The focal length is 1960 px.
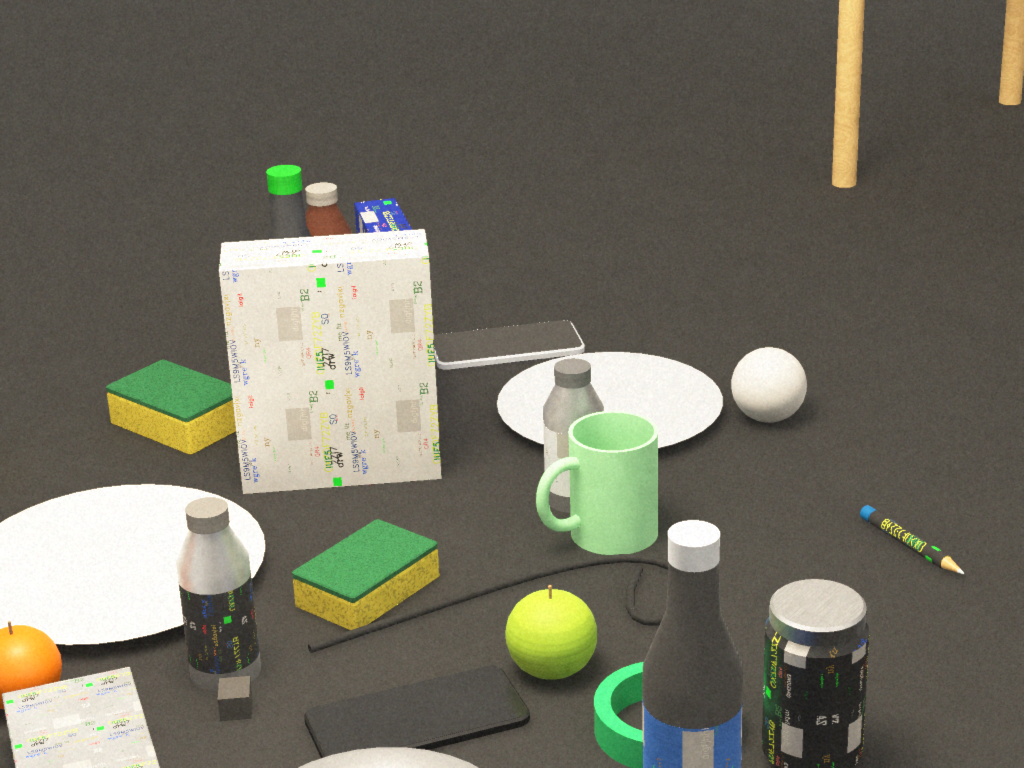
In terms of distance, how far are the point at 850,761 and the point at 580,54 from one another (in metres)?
1.668

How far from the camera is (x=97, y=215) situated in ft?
7.475

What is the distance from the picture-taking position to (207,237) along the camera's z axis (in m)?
2.204

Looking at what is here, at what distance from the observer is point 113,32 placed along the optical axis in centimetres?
297.7

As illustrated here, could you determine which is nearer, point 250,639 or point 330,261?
point 250,639

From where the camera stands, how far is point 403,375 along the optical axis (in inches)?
64.30

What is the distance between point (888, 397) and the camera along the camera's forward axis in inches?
70.51

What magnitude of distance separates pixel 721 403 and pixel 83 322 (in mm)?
677

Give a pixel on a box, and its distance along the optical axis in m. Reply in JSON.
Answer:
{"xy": [331, 360], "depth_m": 1.621}

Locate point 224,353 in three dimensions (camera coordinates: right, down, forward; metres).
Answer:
(-0.282, -0.030, 1.925)

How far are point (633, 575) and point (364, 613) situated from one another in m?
0.212

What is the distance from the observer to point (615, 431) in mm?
1586

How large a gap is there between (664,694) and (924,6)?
2023 mm

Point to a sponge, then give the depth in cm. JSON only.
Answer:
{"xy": [173, 406], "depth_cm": 173.6}

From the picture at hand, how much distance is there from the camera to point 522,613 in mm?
1388

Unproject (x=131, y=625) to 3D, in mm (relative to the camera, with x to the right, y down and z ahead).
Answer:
(-285, 181, 1469)

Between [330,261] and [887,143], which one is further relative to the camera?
[887,143]

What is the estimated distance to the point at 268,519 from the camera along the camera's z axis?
1.628m

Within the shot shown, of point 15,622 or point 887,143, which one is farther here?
point 887,143
